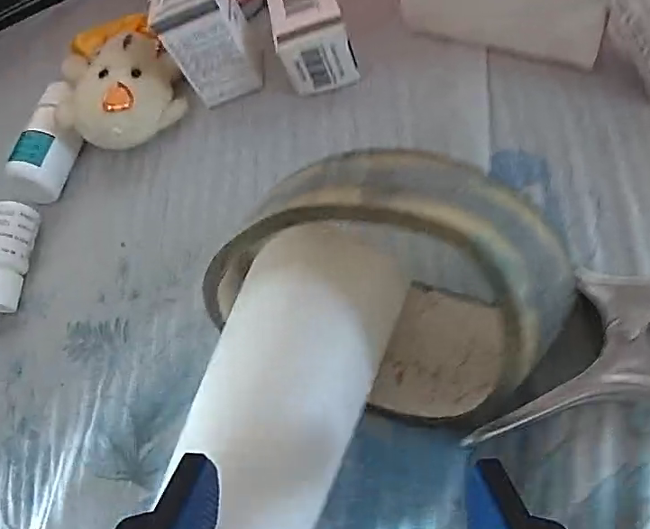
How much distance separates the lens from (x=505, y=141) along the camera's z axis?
7.68 inches

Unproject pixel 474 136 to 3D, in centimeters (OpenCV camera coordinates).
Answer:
(5.6, -4.9, 19.9)

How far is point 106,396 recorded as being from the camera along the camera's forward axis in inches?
7.73

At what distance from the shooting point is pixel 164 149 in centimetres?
24.5

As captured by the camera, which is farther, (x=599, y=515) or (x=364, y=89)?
(x=364, y=89)

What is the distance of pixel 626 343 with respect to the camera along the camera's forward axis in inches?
5.39

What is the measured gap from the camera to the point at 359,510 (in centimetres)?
15.3

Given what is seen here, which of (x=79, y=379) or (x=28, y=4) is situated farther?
(x=28, y=4)

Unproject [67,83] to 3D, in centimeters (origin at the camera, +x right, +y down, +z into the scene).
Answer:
(-13.0, -9.5, 24.9)

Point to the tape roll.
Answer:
(383,221)

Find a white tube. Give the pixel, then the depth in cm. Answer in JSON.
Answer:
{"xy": [293, 401], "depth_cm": 12.9}

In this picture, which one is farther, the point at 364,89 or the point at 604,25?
the point at 364,89

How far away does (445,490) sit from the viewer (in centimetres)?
14.9

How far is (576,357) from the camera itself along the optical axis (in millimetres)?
153

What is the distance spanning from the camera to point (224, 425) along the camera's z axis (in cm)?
12.9

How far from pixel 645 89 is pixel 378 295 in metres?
0.148

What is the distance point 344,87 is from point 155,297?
0.384 feet

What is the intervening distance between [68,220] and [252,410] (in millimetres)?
167

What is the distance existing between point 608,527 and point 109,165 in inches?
10.01
